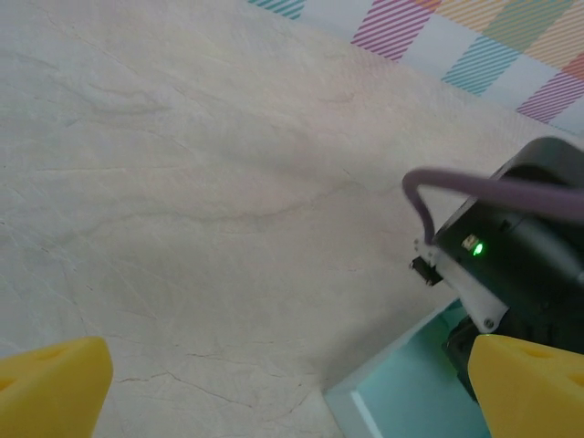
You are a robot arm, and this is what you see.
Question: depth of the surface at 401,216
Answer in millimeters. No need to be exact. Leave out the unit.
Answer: 383

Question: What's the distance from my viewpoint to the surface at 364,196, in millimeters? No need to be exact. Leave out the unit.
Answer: 376

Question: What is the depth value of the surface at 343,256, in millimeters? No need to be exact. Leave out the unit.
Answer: 327

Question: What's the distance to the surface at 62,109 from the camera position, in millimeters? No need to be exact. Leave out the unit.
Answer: 293

